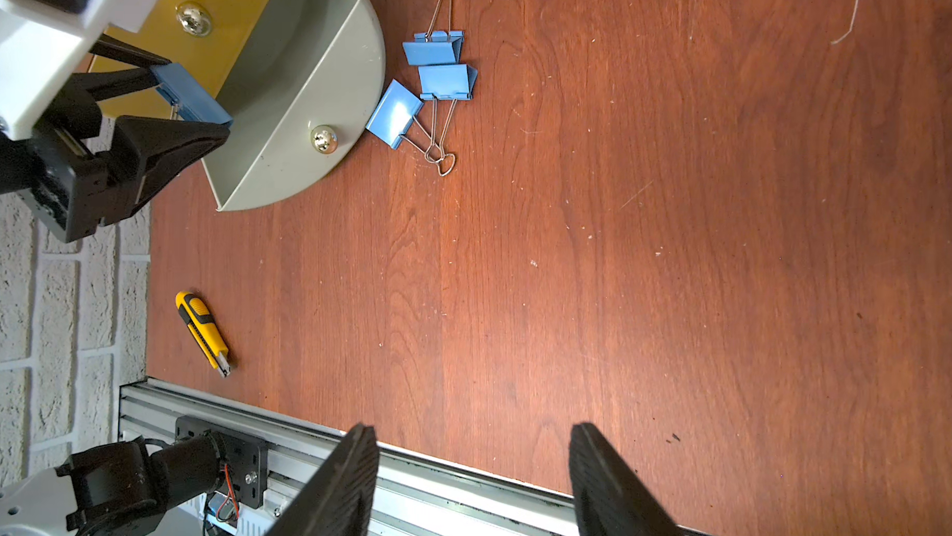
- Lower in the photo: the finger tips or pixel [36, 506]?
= pixel [36, 506]
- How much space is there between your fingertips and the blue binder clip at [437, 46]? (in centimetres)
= 30.0
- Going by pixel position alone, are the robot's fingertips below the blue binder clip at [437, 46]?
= yes
